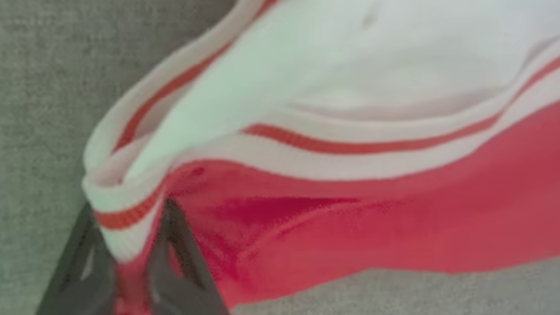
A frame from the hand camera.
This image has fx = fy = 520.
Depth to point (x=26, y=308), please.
It's roughly 105 millimeters from the lens.

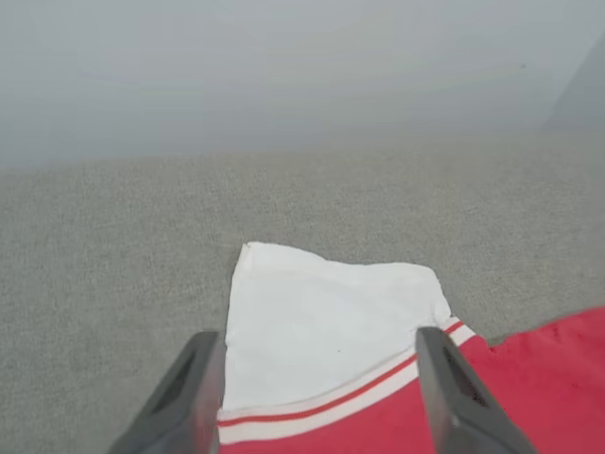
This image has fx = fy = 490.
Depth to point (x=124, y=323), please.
It's roughly 288 millimeters from the lens.

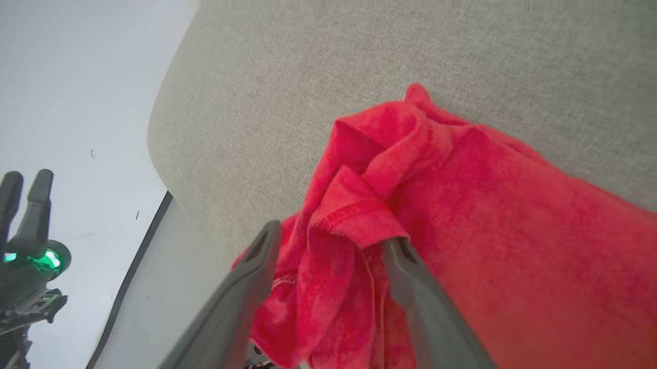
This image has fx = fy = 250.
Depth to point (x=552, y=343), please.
It's roughly 103 millimeters from the lens.

